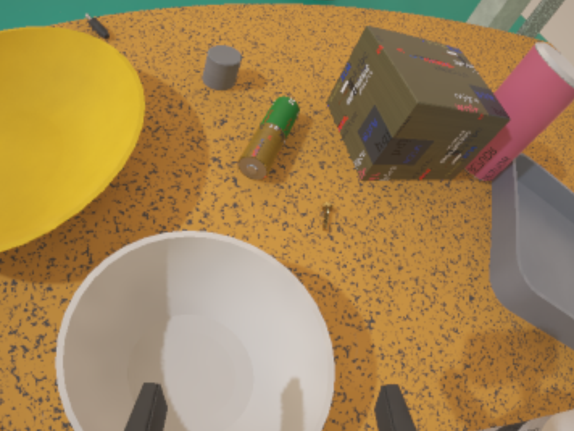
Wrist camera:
### Robot, how far are your fingertips from the bowl at x=0, y=141?
9.3 inches.

### What distance separates the battery from the camera?
10.0 inches.

### Camera distance of the bolt at x=326, y=213?
10.2 inches.

### Determine whether the cylinder at x=221, y=66 is positioned to the right of the gripper in the frame. Reply YES or NO.
NO.

### How far must the jaws travel forward to reach the level of the cylinder at x=221, y=66?
9.1 inches.

### Is the bolt at x=326, y=213 on the gripper's right or left side?
Right.

